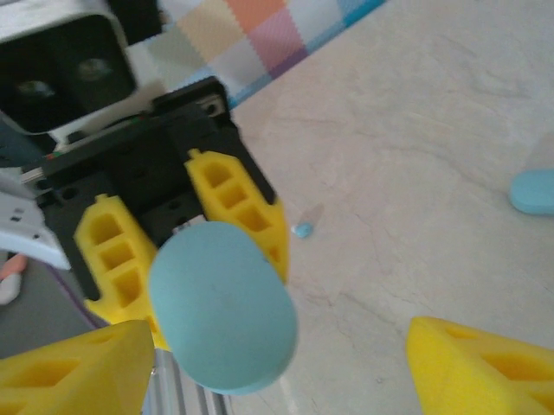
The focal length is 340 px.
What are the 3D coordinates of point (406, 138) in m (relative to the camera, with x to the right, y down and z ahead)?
(0.172, -0.090, 0.438)

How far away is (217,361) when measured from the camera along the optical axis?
9.8cm

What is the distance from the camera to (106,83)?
4.27 inches

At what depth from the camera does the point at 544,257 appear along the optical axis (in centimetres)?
30.7

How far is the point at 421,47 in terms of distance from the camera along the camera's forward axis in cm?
50.4

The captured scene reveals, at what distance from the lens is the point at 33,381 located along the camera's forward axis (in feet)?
0.228

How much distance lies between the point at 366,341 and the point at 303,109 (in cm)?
36.9

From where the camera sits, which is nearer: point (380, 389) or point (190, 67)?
point (380, 389)

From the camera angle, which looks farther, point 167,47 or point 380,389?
point 167,47

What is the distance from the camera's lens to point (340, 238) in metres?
0.412

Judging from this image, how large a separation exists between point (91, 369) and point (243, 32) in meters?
0.647

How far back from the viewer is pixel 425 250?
14.14 inches

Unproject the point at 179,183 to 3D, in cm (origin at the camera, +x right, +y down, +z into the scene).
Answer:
(-4.7, -1.3, 17.1)

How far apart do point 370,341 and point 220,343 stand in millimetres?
283

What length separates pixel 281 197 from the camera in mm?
486

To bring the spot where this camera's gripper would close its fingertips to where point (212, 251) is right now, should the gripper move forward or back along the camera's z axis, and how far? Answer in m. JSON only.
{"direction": "forward", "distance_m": 0.023}

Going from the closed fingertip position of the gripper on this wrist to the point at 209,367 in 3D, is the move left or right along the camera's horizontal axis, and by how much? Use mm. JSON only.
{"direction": "left", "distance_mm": 20}

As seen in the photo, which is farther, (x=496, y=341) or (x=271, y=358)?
(x=271, y=358)

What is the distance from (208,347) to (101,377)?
0.035 m

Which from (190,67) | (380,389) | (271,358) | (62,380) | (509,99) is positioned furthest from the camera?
(190,67)

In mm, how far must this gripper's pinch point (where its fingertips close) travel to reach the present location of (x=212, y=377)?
24

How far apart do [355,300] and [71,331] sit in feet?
1.543

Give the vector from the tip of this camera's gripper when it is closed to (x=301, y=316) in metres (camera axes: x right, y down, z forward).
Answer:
(0.031, 0.088, 0.294)

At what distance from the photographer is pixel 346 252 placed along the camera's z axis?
1.313 feet

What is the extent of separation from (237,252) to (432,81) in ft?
1.504

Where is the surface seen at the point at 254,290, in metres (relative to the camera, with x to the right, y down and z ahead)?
(-0.006, 0.026, 0.106)

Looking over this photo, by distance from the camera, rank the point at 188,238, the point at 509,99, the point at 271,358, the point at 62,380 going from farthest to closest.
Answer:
1. the point at 509,99
2. the point at 188,238
3. the point at 271,358
4. the point at 62,380
